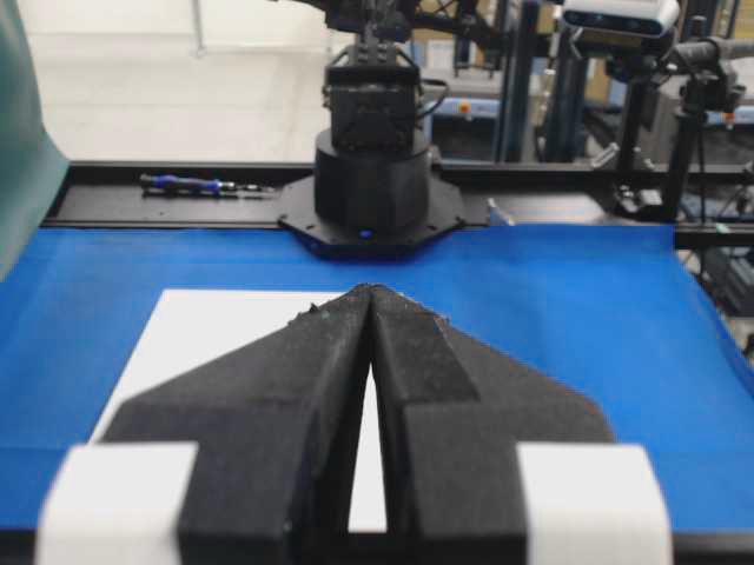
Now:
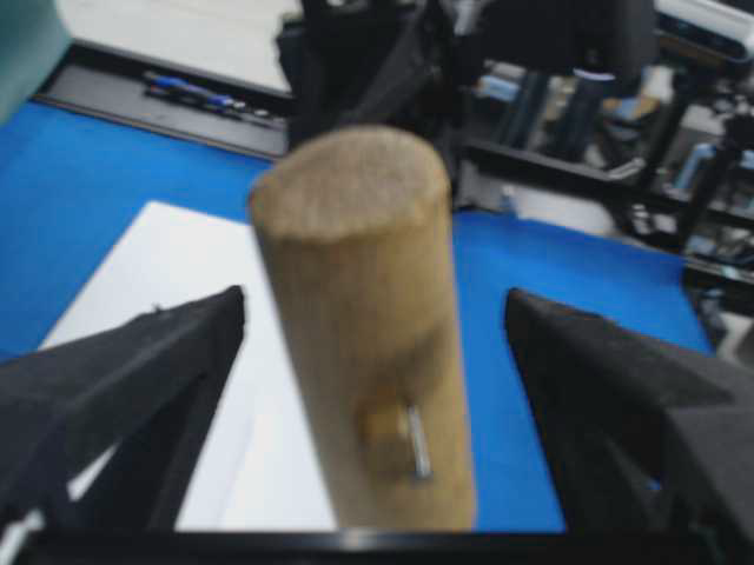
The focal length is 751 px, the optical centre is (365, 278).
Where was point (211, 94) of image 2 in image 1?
[203, 181]
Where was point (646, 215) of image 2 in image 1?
[631, 194]
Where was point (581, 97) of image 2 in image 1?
[561, 95]
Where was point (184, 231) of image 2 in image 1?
[199, 310]
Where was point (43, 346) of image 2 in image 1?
[92, 439]
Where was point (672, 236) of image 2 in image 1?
[660, 207]
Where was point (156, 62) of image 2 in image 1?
[148, 165]
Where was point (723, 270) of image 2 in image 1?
[717, 227]
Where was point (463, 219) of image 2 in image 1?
[455, 238]
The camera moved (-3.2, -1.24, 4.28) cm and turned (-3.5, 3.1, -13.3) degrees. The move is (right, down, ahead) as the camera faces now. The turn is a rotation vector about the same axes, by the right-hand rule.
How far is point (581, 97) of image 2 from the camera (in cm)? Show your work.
In image 1: (561, 95)
Lens distortion: small
Without the rotation = (561, 95) rotated by (3.5, -3.1, 13.3) degrees = (563, 95)
Parallax in x = 563 - 581 = -18 px
Pixels from centre = 563 - 365 = 198 px
Depth = (focal length * move right - pixels from centre * move ahead) / parallax = (751 * (-3.2) - 198 * 4.28) / (-18) = (-2403.2 - 847.44) / (-18) = -3250.64 / (-18) = 180.6 cm
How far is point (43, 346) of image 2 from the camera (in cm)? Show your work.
In image 1: (92, 439)
Lens distortion: small
Without the rotation = (92, 439) rotated by (3.5, -3.1, 13.3) degrees = (23, 323)
Parallax in y = 323 - 346 = -23 px
Pixels from centre = 323 - 278 = 45 px
Depth = (focal length * move down - pixels from centre * move ahead) / parallax = (751 * (-1.24) - 45 * 4.28) / (-23) = (-931.24 - 192.6) / (-23) = -1123.84 / (-23) = 48.9 cm
